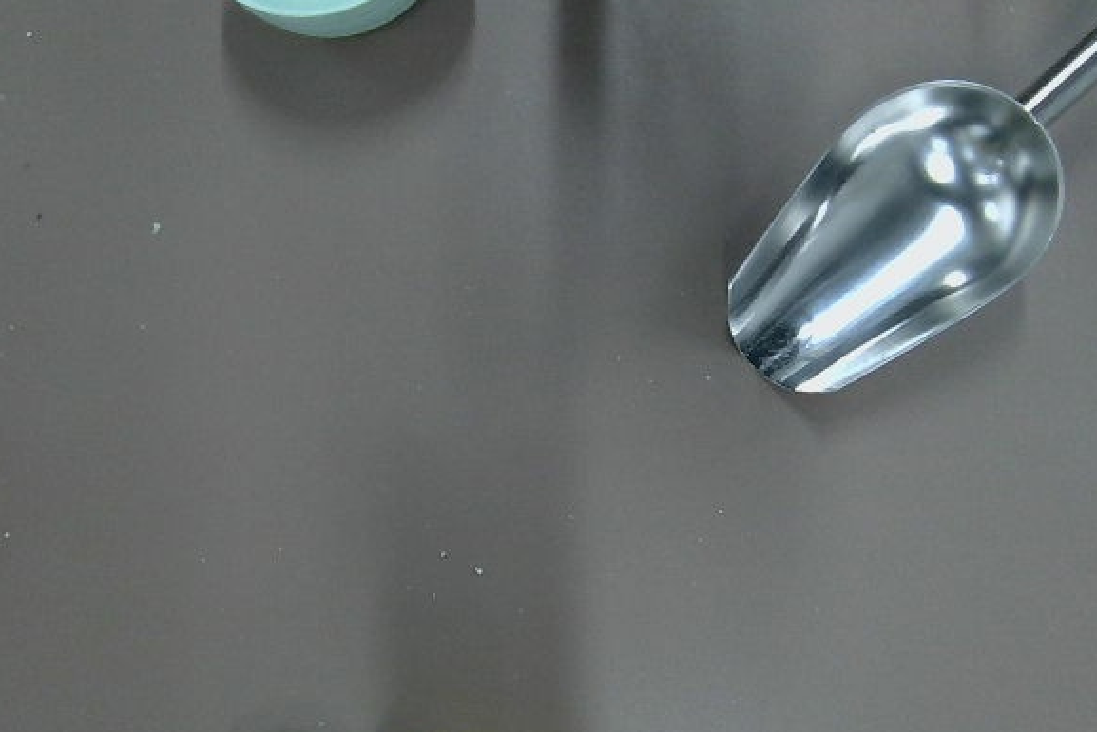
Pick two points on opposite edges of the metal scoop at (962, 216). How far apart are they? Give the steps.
Actual span ≈ 9.7 cm
Edges: (893, 96), (1005, 290)
Apparent span = √((1005 - 893)² + (290 - 96)²) = 224 px
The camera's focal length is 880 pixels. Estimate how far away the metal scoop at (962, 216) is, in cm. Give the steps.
Distance from the camera = focal length · actual span / apparent span = 880 · 9.7 / 224 = 38.1 cm
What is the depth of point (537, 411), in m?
0.430
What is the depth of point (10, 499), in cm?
46.1
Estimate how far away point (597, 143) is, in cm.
43.7
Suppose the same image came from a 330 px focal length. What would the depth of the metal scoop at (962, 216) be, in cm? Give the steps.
Distance from the camera = focal length · actual span / apparent span = 330 · 9.7 / 224 = 14.3 cm
